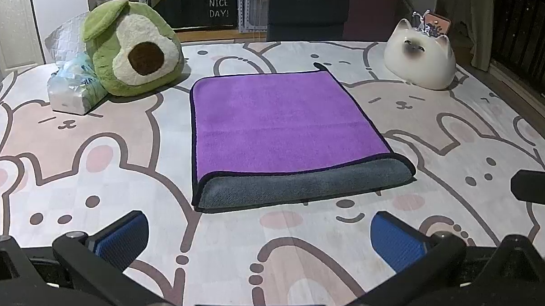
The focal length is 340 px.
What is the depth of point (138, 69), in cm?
56.4
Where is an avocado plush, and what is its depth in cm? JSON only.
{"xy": [133, 54], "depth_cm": 55.9}
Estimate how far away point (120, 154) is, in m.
0.47
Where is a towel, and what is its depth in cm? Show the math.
Location: (283, 131)
Opposite edges: (191, 146), (380, 133)
Size in the image = √((380 − 191)² + (146 − 133)²) = 189 px
Real size ≈ 29.5 cm
Depth = focal length × real size ÷ size in the image = 340 × 29.5 ÷ 189 = 53.1 cm
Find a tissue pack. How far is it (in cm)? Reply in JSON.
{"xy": [72, 90], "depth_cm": 51.8}
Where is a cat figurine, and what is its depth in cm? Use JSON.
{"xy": [421, 61], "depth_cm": 63.9}
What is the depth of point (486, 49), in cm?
253.2
